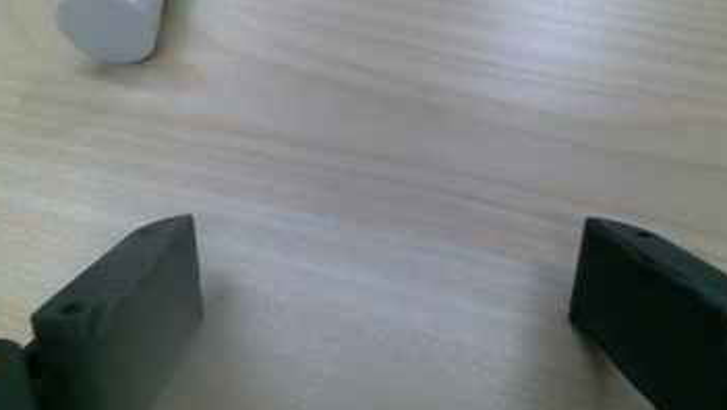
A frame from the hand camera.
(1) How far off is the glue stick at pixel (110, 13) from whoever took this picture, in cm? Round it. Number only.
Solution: 13
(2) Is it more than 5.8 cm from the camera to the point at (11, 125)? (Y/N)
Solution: Y
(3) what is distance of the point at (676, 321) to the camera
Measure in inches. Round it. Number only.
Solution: 3
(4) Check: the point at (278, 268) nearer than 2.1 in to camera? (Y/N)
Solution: N
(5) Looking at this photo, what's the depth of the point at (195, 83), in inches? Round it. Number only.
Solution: 5
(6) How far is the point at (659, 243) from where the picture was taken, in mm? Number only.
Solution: 81
